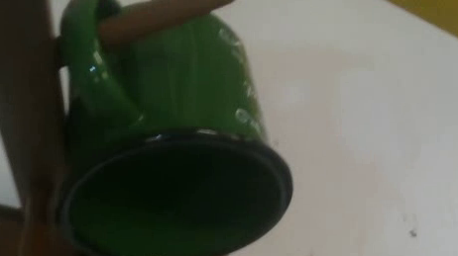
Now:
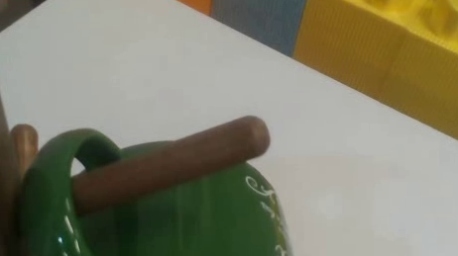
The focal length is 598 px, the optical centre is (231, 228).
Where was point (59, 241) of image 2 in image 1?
[91, 70]
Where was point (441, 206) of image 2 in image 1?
[393, 77]
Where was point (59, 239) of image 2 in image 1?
[92, 68]
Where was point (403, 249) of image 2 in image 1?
[358, 116]
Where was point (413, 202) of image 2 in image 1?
[369, 74]
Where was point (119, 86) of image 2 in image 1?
out of view
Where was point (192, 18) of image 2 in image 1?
out of view
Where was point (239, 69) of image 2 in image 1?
out of view
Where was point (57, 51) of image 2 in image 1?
out of view
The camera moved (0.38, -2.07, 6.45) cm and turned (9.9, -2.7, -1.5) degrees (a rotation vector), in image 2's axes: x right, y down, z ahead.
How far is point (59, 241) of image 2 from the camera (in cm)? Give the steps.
Same point in image 1: (91, 70)
Lens distortion: small
With the camera's turn undone = (91, 70) rotated by (-9.9, 2.7, 1.5) degrees = (127, 175)
Parallax in x = 127 − 59 = 68 px
Pixels from centre = 127 − 231 = -104 px
Depth = (focal length × move right − pixels from centre × move ahead) / parallax = (598 × 0.38 − (-104) × 6.45) / 68 = (227.24 − (-670.8)) / 68 = 898.04 / 68 = 13.2 cm
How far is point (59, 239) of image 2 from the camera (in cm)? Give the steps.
Same point in image 1: (92, 68)
Lens distortion: small
With the camera's turn undone = (92, 68) rotated by (-9.9, 2.7, 1.5) degrees = (128, 173)
Parallax in x = 128 − 59 = 69 px
Pixels from centre = 128 − 231 = -103 px
Depth = (focal length × move right − pixels from centre × move ahead) / parallax = (598 × 0.38 − (-103) × 6.45) / 69 = (227.24 − (-664.35)) / 69 = 891.59 / 69 = 12.9 cm
